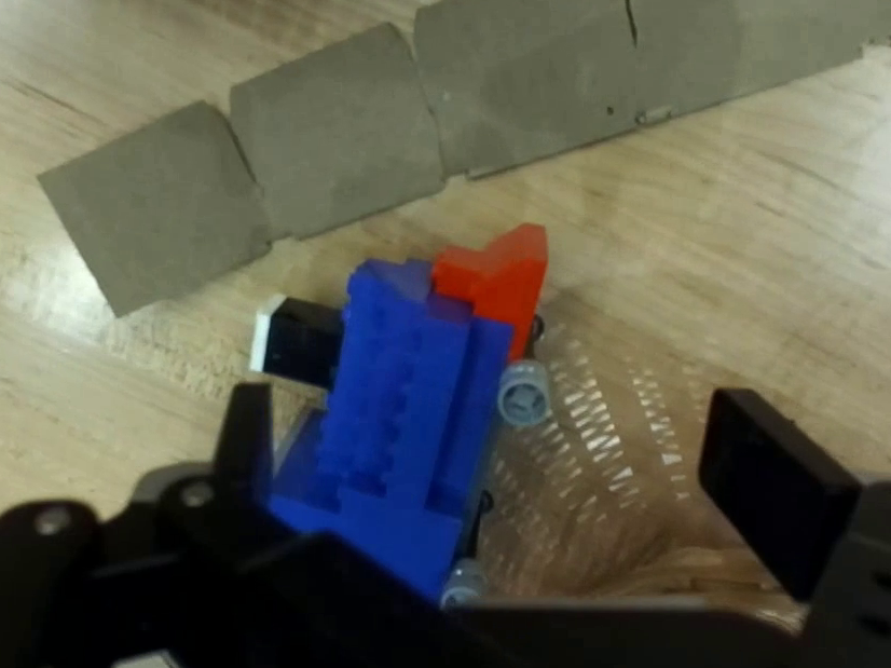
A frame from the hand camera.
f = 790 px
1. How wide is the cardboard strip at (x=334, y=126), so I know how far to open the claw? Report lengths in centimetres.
4.9
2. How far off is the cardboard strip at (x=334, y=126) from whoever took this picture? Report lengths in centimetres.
20.7
